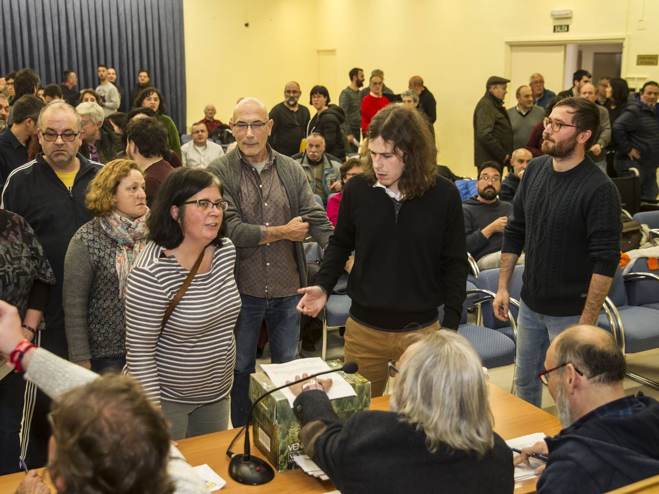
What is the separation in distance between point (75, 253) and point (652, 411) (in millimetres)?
2000

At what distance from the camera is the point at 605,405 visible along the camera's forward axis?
1930 mm

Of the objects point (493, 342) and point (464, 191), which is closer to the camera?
point (493, 342)

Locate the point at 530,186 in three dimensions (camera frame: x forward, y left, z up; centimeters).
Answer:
(308, -88, 26)

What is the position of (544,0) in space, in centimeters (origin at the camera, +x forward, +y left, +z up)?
(969, -294, 337)

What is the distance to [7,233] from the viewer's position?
2.61 m

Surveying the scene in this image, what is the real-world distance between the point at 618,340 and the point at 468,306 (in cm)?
83

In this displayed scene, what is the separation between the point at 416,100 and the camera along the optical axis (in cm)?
913

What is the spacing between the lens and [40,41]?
11600 millimetres

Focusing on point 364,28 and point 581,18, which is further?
point 364,28

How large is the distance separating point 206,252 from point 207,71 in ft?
37.6

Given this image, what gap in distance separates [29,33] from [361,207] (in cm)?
1080

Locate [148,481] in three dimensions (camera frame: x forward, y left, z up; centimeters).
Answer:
(117, 30, -39)

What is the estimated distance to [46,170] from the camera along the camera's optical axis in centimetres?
299

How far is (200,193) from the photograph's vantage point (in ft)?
7.58

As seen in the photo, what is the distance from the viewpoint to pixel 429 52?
11398 mm

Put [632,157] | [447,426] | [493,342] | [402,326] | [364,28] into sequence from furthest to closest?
[364,28] → [632,157] → [493,342] → [402,326] → [447,426]

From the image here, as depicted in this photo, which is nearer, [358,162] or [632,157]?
[358,162]

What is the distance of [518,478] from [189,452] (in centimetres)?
101

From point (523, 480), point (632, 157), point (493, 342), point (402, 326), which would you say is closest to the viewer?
point (523, 480)

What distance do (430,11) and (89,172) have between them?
9.29 m

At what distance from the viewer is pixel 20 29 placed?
37.6 feet

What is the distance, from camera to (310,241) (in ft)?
16.5
